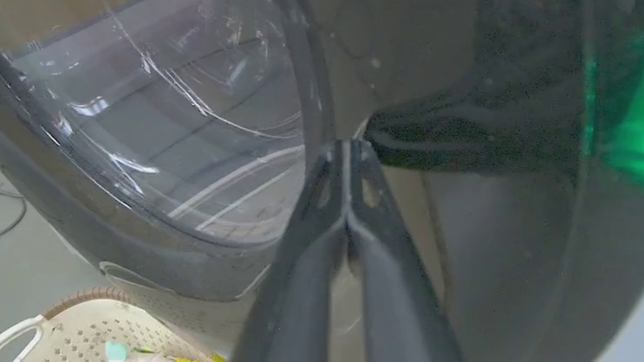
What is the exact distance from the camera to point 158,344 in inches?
18.50

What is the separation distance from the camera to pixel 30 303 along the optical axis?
64.5 cm

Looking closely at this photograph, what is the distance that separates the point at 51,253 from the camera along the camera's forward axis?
2.308 feet

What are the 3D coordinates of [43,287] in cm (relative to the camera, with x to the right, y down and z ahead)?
(-41.5, 15.7, 66.1)

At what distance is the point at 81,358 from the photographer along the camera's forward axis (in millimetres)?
508

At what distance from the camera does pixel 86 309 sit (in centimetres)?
47.8

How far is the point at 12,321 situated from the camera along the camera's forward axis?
62.7 cm

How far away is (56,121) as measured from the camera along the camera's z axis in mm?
331

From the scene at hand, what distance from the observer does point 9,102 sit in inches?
12.62

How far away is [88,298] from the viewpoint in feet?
1.544
